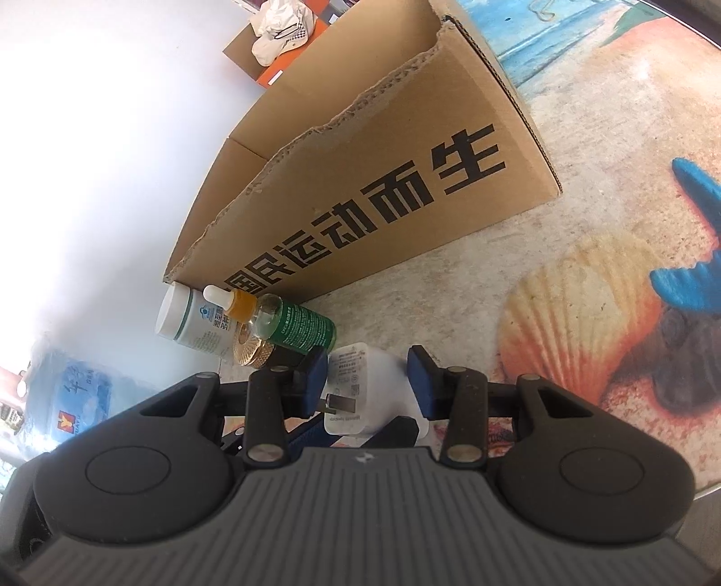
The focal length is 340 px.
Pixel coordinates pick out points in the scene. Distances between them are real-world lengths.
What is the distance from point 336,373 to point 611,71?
0.841ft

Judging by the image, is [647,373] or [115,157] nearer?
[647,373]

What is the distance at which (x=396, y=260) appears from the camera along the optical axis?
0.225 metres

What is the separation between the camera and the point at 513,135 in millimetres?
125

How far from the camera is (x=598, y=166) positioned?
0.145 metres

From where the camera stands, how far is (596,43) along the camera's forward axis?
16.5cm

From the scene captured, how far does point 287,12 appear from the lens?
3.382 ft

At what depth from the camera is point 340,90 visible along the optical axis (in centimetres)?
32.8

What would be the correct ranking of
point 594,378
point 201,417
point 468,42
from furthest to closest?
point 594,378
point 468,42
point 201,417

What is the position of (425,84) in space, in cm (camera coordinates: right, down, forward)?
(2.2, -7.1, 10.8)

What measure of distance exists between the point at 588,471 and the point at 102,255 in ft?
3.423

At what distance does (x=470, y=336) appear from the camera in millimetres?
169

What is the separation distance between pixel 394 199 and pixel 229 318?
19.2cm

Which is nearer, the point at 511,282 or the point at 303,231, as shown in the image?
the point at 511,282

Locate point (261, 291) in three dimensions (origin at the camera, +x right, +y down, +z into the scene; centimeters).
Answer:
(-8.8, 1.2, 27.7)

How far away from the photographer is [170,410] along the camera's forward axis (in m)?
0.070

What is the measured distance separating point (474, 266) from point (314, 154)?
0.106 metres

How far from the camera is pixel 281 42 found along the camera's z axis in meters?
1.074

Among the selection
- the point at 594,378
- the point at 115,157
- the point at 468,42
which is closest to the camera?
the point at 468,42

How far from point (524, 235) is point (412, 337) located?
0.286ft

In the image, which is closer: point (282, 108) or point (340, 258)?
point (340, 258)

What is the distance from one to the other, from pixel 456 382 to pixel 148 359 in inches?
36.62

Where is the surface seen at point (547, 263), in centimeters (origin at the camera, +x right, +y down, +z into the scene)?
(9.1, -0.7, 15.2)
